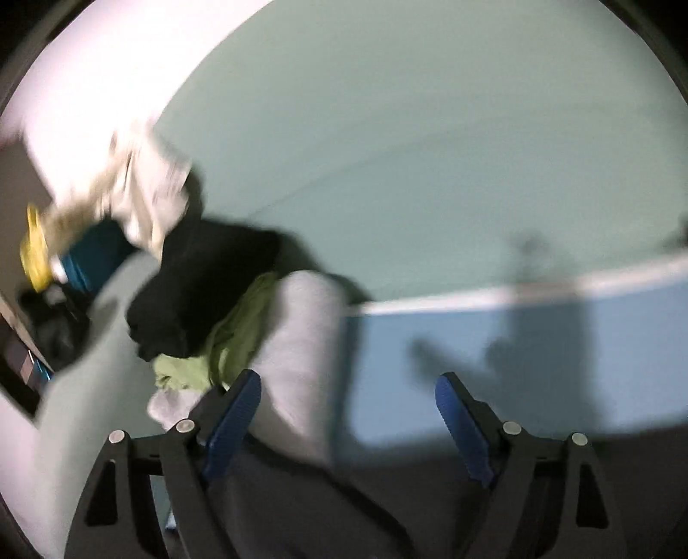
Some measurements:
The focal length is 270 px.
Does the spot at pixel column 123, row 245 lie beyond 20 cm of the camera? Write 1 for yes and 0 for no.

1

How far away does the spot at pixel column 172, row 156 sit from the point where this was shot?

28.3 cm.

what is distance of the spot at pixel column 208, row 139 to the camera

26.3 cm.

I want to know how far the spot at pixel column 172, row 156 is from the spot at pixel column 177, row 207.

7.9 cm.

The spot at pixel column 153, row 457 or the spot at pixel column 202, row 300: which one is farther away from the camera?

The spot at pixel column 202, row 300.

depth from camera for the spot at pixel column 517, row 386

17.3 cm.

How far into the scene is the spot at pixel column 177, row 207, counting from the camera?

32.2 cm.

